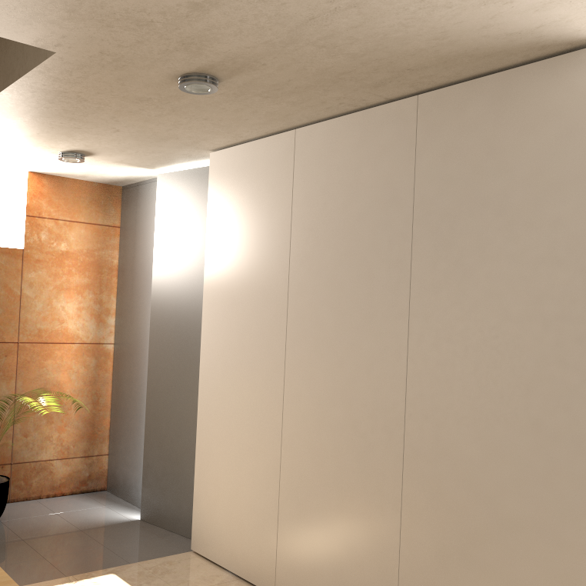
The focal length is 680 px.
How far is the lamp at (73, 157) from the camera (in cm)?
458.1
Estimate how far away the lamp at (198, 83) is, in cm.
298.2
